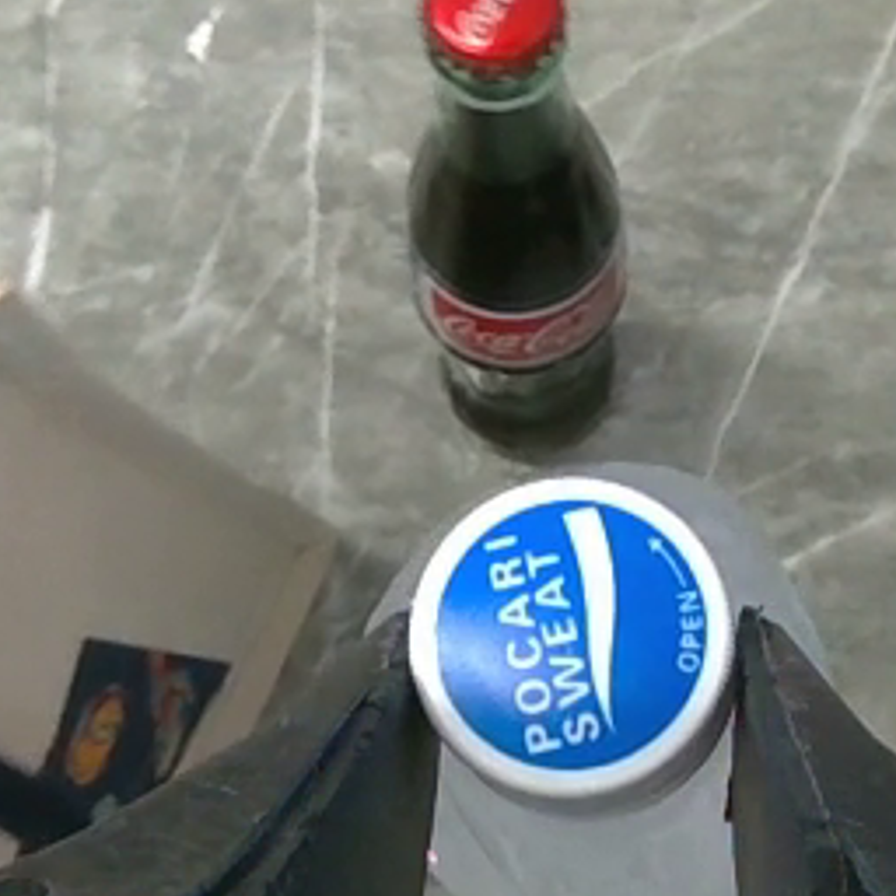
<question>Starting from the centre of the picture, which direction leads away from the canvas bag at (x=71, y=565), right or left?
a) left
b) right</question>
<answer>b) right</answer>
<question>Tapping the canvas bag at (x=71, y=565) on its right edge sends it which way, toward the centre or away from the centre of the image?
a) toward the centre
b) away from the centre</question>
<answer>b) away from the centre</answer>
